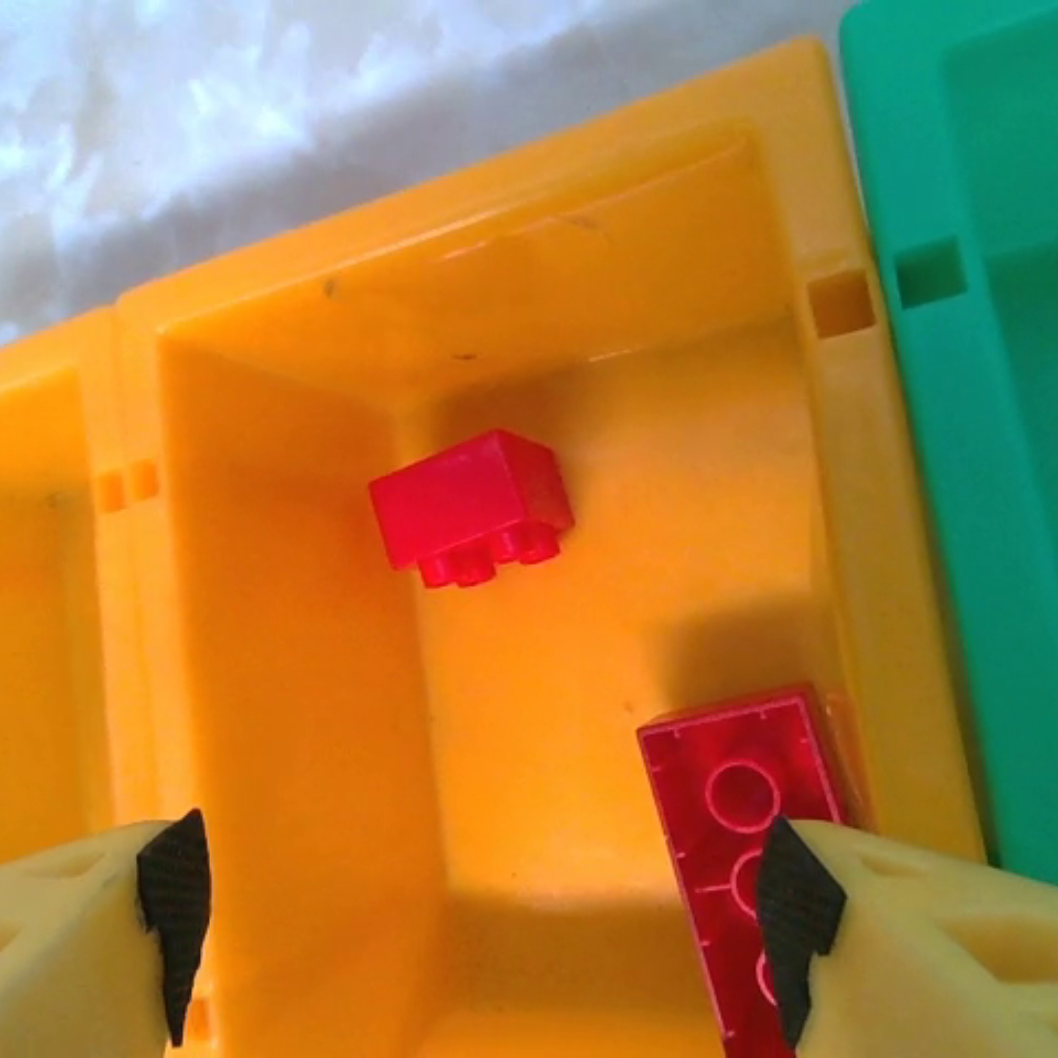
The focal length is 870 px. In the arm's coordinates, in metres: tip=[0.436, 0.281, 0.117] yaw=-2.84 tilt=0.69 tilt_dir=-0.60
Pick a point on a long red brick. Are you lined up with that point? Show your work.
Long red brick: at (739, 838)
Where the gripper would land if lowered straight down: (666, 753)
Offset right in the image ≈ 0.013 m
Offset up in the image ≈ -0.015 m
Image right, in the arm's axes = (cos(yaw), sin(yaw)) = (cos(-2.84), sin(-2.84)) = (-0.955, -0.297)
Image up, in the arm's axes = (-sin(yaw), cos(yaw)) = (0.297, -0.955)
Move = offset right × image right + offset up × image up = 0.013 × (-0.955, -0.297) + (-0.015) × (0.297, -0.955) = (-0.017, 0.010) m
Target = tip + move = (0.436, 0.281) + (-0.017, 0.010) = (0.419, 0.291) m
Length of the move = √((-0.017)² + 0.010²) = 0.01972 m
Lined up (within 0.02 m)? 0.01972 < 0.02, so yes
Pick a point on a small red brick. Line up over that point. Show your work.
Small red brick: at (474, 508)
Where the gripper would land if lowered straight down: (666, 753)
Offset right in the image ≈ -0.034 m
Offset up in the image ≈ 0.047 m
Image right, in the arm's axes = (cos(yaw), sin(yaw)) = (cos(-2.84), sin(-2.84)) = (-0.955, -0.297)
Image up, in the arm's axes = (-sin(yaw), cos(yaw)) = (0.297, -0.955)
Move = offset right × image right + offset up × image up = -0.034 × (-0.955, -0.297) + 0.047 × (0.297, -0.955) = (0.046, -0.035) m
Target = tip + move = (0.436, 0.281) + (0.046, -0.035) = (0.482, 0.246) m
Length of the move = √(0.046² + (-0.035)²) = 0.058 m
Already lined up (within 0.02 m)? 0.058 ≥ 0.02, so no
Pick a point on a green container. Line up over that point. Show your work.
Green container: at (926, 441)
Where the gripper would land if lowered straight down: (666, 753)
Offset right in the image ≈ 0.045 m
Offset up in the image ≈ 0.047 m
Image right, in the arm's axes = (cos(yaw), sin(yaw)) = (cos(-2.84), sin(-2.84)) = (-0.955, -0.297)
Image up, in the arm's axes = (-sin(yaw), cos(yaw)) = (0.297, -0.955)
Move = offset right × image right + offset up × image up = 0.045 × (-0.955, -0.297) + 0.047 × (0.297, -0.955) = (-0.029, -0.058) m
Target = tip + move = (0.436, 0.281) + (-0.029, -0.058) = (0.407, 0.223) m
Length of the move = √((-0.029)² + (-0.058)²) = 0.065 m
Already lined up (within 0.02 m)? 0.065 ≥ 0.02, so no
